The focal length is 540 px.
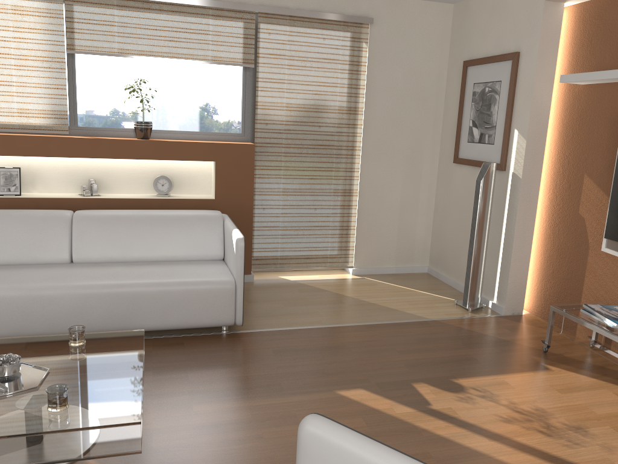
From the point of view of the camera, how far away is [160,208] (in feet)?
14.4

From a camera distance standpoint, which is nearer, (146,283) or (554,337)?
(146,283)

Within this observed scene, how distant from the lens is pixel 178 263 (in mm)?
3840

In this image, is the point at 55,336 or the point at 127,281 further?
the point at 127,281

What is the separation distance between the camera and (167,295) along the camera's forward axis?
3.35 meters

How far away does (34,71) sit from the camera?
4.02 m

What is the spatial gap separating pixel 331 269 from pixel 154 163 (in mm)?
1934

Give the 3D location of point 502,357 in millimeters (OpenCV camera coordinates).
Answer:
(1229, 796, 3401)

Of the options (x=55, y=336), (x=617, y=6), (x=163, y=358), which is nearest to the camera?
(x=55, y=336)

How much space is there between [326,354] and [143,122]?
2.40 m

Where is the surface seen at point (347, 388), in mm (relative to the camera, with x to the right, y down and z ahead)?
(211, 847, 2905)

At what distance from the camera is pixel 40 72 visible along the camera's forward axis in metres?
4.03

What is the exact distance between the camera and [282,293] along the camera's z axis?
4453 millimetres

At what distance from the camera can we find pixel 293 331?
3655 mm

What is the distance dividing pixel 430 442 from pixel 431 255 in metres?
3.00

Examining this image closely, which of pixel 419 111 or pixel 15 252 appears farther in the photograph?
pixel 419 111

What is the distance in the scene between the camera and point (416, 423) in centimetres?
259

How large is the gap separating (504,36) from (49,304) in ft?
12.3

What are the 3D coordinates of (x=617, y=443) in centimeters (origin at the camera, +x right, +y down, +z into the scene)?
(144, 99, 251)

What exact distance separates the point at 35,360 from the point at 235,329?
1.44 metres

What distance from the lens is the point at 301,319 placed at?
3886 millimetres

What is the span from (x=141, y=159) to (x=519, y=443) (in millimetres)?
3322

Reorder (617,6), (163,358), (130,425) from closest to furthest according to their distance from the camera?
1. (130,425)
2. (163,358)
3. (617,6)
